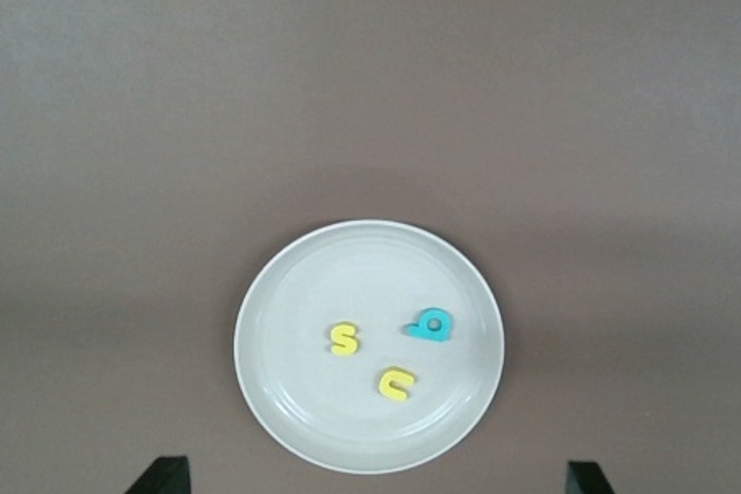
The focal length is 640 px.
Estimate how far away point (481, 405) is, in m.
0.485
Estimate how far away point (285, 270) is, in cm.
46.4
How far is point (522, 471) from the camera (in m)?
0.521
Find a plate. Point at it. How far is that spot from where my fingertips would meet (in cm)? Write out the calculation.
Where the fingertips would meet: at (383, 475), depth ≈ 16.4 cm
Plate: at (368, 330), depth ≈ 48.6 cm
Forward = object depth − fingertip depth = 48.6 − 16.4 = 32.2 cm
Right of the fingertips ≈ -3.3 cm
Down from the fingertips ≈ 0.7 cm
Distance = √(forward² + right² + down²) = √(32.2² + (-3.3)² + 0.7²) = 32.4 cm
